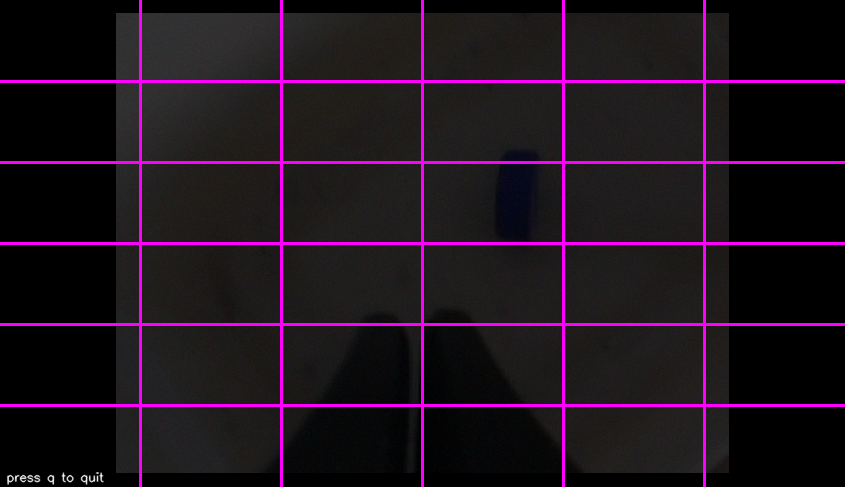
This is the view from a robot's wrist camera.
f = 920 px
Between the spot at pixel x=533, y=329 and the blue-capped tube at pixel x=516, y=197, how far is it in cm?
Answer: 5.1
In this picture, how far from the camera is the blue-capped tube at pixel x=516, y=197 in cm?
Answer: 33.2
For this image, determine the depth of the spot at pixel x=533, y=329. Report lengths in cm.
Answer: 34.6
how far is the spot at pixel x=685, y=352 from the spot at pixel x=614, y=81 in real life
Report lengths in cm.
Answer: 10.5
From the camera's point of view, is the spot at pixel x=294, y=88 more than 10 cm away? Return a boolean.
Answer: true
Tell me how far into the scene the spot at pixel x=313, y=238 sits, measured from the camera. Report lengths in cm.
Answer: 36.4
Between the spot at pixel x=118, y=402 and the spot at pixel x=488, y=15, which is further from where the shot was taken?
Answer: spot at pixel x=488, y=15
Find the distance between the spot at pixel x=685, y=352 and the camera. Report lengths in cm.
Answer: 33.2
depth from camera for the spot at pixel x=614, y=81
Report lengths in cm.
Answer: 35.6
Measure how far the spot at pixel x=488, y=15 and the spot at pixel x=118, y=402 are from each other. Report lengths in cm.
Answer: 20.6
